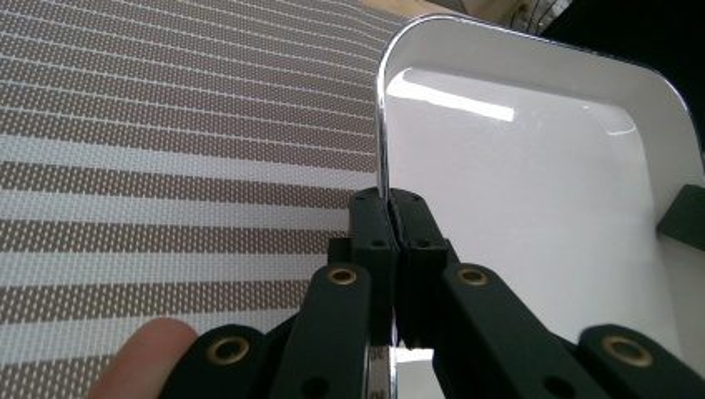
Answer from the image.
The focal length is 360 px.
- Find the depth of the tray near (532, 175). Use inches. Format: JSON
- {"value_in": 6.3}
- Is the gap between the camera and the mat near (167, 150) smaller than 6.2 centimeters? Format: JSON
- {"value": false}
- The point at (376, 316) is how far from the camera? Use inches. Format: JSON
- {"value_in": 3.0}
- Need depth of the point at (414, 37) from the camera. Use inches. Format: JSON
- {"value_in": 5.7}
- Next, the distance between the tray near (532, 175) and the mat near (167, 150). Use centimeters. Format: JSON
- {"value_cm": 16.0}
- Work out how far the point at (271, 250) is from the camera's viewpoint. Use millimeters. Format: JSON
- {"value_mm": 151}
